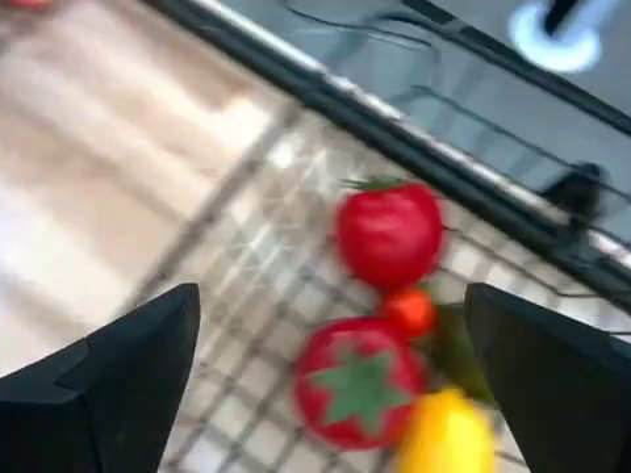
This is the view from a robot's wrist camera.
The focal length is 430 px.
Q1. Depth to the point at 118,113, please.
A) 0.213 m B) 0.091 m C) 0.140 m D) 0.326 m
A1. D

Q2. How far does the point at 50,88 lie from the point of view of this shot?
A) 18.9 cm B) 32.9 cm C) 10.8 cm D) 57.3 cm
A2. B

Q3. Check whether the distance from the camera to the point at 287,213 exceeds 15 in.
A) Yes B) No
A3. B

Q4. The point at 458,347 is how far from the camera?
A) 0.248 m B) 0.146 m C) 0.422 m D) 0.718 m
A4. A

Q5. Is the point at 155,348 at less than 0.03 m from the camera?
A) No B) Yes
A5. A

